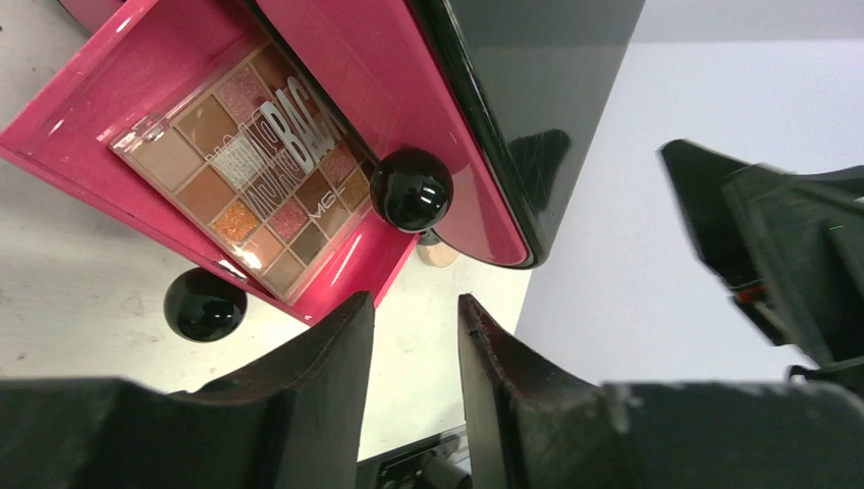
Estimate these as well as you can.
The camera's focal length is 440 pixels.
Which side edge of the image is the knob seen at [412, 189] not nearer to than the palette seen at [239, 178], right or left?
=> left
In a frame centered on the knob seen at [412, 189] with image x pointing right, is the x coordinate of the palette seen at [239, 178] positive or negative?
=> negative
